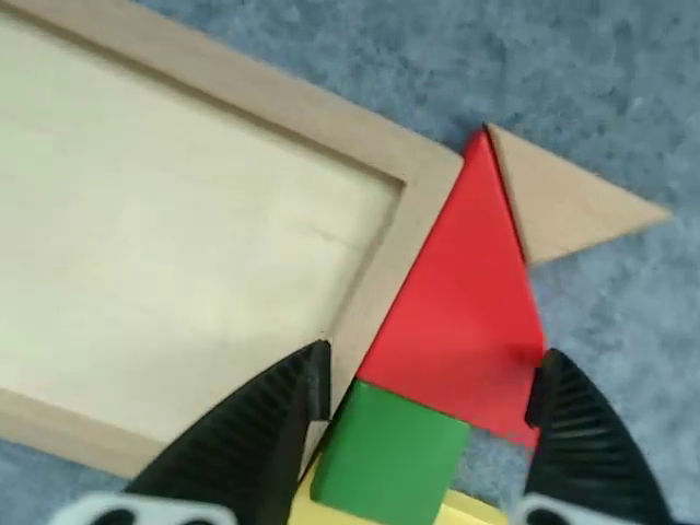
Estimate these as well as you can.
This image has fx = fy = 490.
### Is the green square at pixel (388, 443) more than 20 cm from where the picture was taken? Reply YES or NO.
NO

### Is the red triangle at pixel (465, 301) more than 30 cm from where the picture was taken? Reply YES or NO.
NO

### Is the tan triangle at pixel (558, 201) more than 20 cm from where the picture was taken? Reply YES or NO.
NO

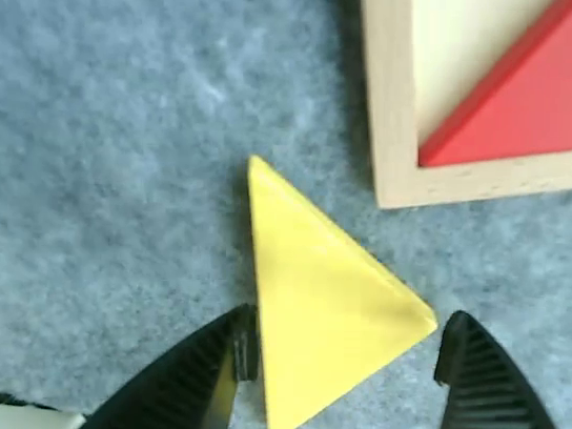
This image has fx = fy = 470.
### Is point (381, 395) more than 20 cm from where the picture was taken? Reply YES or NO.
NO

### Is the yellow triangle at pixel (324, 298) more than 9 cm from where the picture was taken? Reply YES or NO.
YES

### Is point (560, 246) more than 30 cm from where the picture was taken? Reply YES or NO.
NO

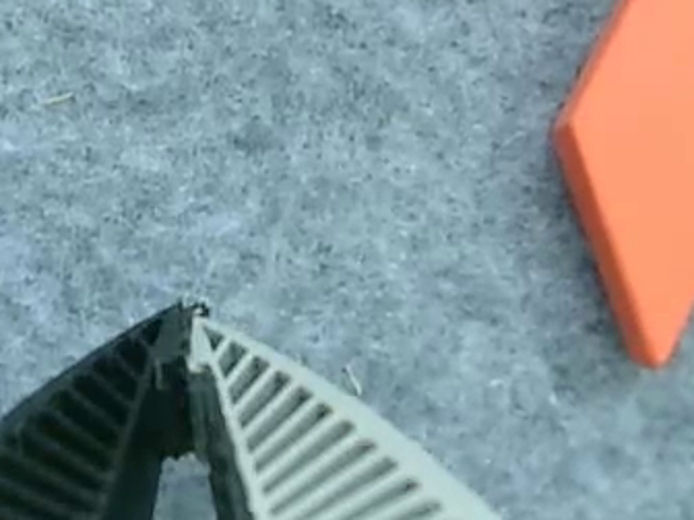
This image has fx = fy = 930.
### Is the orange parallelogram at pixel (690, 98) more than 22 cm from where the picture was taken? Reply YES or NO.
NO

### Is point (261, 118) more than 9 cm from where the picture was taken? Reply YES or NO.
YES

### Is point (271, 500) more than 7 cm from where the picture was taken? Reply YES or NO.
YES

